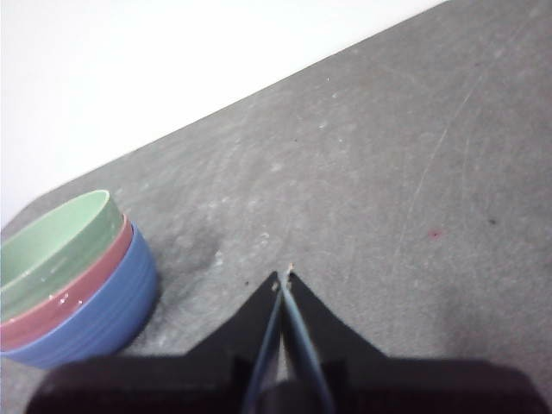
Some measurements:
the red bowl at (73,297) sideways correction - left: 15.2 cm
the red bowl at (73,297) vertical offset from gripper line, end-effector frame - down: 9.4 cm
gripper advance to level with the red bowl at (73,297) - 12.7 cm
